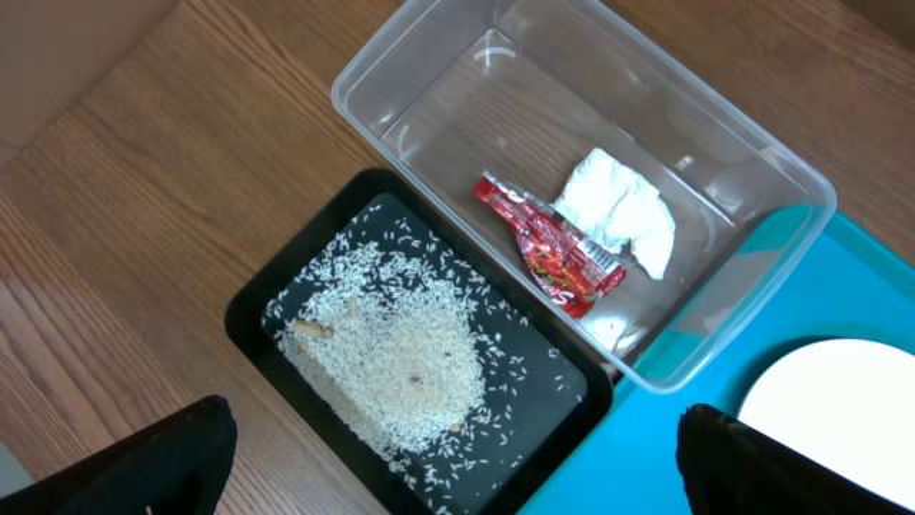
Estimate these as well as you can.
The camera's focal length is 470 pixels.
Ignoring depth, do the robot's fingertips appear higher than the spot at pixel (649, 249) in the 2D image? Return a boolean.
False.
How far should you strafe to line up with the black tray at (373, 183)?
Approximately 7.7 centimeters left.
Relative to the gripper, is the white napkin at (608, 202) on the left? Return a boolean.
False
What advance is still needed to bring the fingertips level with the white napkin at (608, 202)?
The white napkin at (608, 202) is 28.4 centimeters ahead.
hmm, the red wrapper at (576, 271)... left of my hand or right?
Right for the red wrapper at (576, 271).
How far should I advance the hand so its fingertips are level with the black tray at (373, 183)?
About 33.1 centimeters along the axis.
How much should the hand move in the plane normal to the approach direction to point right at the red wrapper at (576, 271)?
The alignment correction needed for the red wrapper at (576, 271) in the end effector's frame is 9.2 centimeters right and 9.6 centimeters down.
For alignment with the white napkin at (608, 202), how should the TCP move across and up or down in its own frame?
Move the gripper 11.9 centimeters right and 5.0 centimeters down.
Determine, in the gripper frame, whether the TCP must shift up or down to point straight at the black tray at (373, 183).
To aim directly at the black tray at (373, 183), the end effector must shift, in its own frame, down.
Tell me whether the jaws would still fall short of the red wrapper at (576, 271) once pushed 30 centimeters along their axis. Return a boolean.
False
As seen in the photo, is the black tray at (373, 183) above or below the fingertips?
The black tray at (373, 183) appears above the fingertips in the photo.
